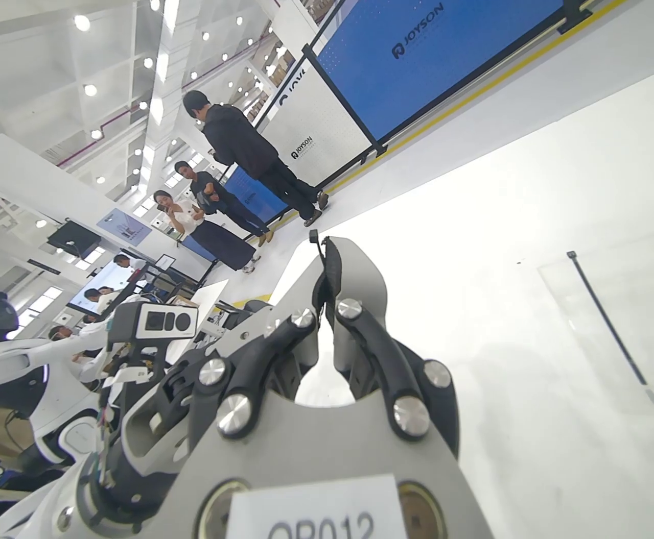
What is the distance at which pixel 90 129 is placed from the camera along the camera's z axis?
153.57 inches

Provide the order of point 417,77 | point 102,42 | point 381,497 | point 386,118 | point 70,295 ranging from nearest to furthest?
point 381,497
point 417,77
point 386,118
point 102,42
point 70,295

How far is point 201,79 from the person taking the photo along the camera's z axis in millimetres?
4153

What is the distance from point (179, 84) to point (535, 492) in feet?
18.683

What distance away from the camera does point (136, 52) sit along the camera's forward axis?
3682 mm

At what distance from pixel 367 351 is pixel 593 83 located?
5.942 feet

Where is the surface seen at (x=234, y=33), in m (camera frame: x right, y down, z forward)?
(-1.797, -4.164, 4.179)

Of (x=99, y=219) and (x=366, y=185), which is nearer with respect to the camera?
(x=366, y=185)

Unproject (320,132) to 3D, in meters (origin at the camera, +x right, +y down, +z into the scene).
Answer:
(-0.114, -1.348, 2.439)

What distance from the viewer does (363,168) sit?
2457mm

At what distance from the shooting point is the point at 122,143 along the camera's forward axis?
164.35 inches

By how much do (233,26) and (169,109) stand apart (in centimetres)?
188.7

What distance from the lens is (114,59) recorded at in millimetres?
3543

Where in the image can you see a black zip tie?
(606, 318)

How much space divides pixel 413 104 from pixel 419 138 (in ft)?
1.076

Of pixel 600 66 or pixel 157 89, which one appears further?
pixel 157 89

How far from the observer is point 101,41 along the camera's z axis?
10.721ft

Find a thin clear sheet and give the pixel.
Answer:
(594, 334)

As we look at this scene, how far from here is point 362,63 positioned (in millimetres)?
1887
